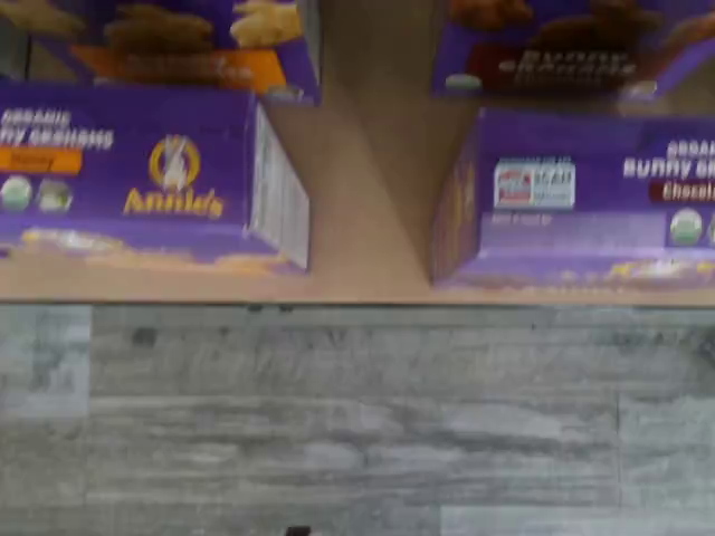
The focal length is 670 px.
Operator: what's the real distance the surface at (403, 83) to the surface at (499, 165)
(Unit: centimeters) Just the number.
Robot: 22.5
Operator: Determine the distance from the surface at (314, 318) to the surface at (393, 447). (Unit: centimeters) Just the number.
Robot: 10.7
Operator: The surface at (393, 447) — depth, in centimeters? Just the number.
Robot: 47.5
